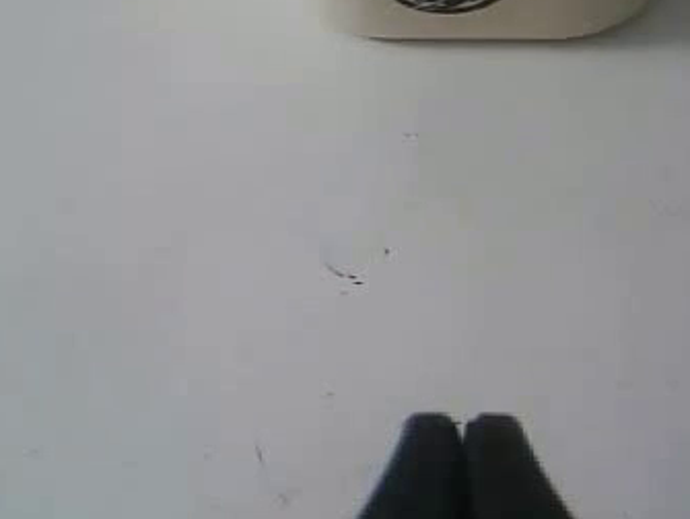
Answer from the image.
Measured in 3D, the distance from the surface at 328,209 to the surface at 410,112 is 62 millimeters.
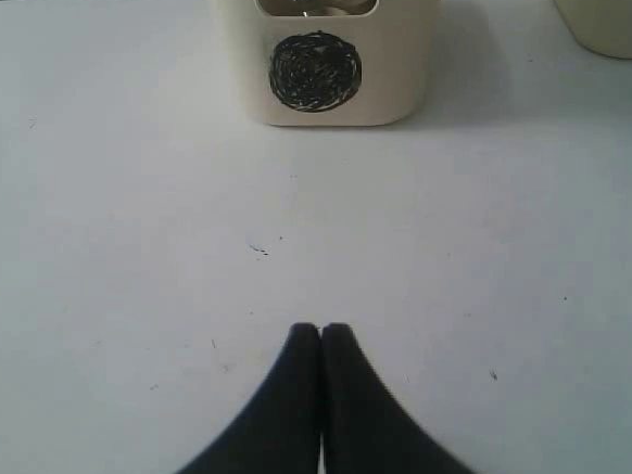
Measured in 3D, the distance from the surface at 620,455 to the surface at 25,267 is 331 millimeters.
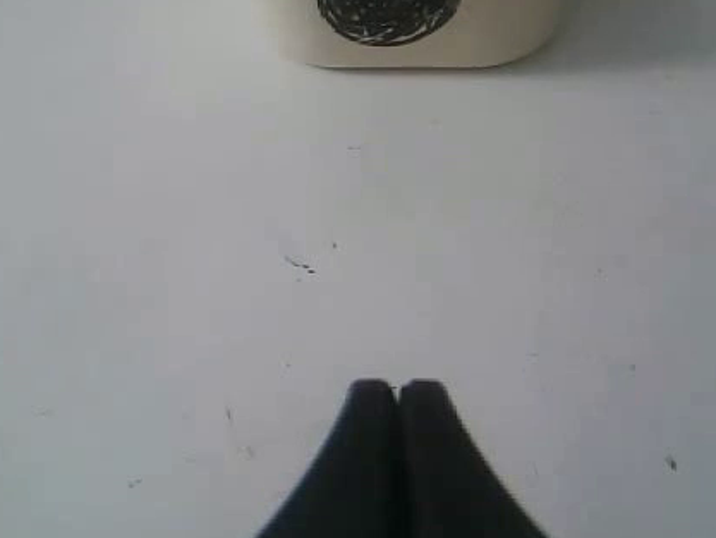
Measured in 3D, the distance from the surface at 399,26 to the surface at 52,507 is 251 millimeters.
